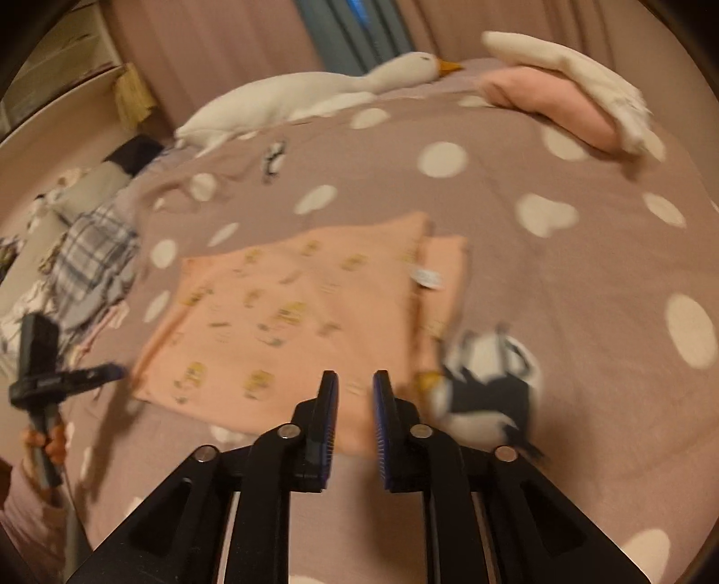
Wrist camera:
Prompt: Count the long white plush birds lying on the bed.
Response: There is one long white plush bird on the bed.

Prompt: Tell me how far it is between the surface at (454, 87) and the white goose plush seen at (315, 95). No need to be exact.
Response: The distance is about 35 cm.

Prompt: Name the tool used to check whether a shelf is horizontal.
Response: A spirit level

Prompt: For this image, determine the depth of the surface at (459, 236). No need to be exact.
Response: I'd estimate 24 cm.

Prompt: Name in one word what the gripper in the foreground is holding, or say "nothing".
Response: Nothing

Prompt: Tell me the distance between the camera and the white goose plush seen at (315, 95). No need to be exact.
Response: 53 cm.

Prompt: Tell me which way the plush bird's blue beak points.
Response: Right, but its beak is orange.

